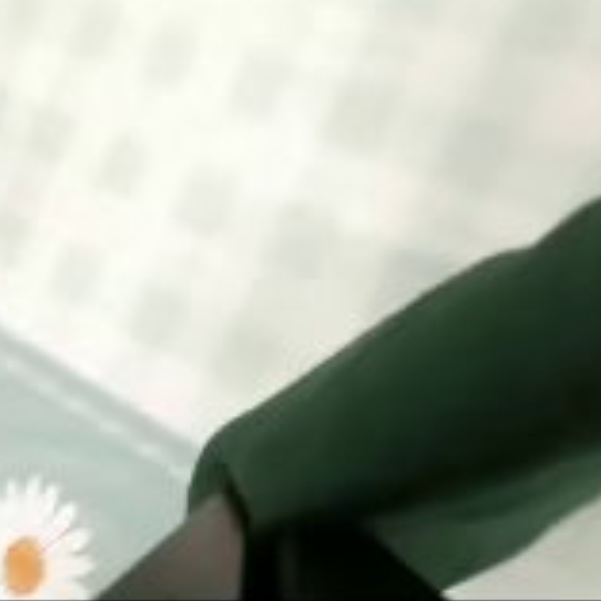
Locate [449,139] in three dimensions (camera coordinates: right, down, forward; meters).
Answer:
(0.079, -0.085, 0.471)

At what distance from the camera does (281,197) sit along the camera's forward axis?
0.507 m

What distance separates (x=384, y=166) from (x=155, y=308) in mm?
166

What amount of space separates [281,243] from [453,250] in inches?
3.91

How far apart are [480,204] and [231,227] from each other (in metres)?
0.146

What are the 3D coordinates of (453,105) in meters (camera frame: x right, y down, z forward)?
(0.081, -0.103, 0.472)

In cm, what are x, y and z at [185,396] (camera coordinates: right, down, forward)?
(-7.0, 5.8, 52.8)

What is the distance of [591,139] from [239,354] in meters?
0.220

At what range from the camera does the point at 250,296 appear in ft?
1.669

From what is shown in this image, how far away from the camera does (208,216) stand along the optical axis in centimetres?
52.7

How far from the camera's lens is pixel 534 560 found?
438 mm

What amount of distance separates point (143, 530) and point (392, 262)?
22.8cm

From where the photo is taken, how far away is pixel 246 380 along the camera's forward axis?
50.7 cm

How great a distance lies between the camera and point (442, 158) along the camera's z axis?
1.546 feet

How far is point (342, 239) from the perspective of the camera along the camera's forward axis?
488mm

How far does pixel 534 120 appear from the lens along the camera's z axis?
453 mm

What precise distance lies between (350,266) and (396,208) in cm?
4.0

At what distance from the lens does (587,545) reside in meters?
0.429
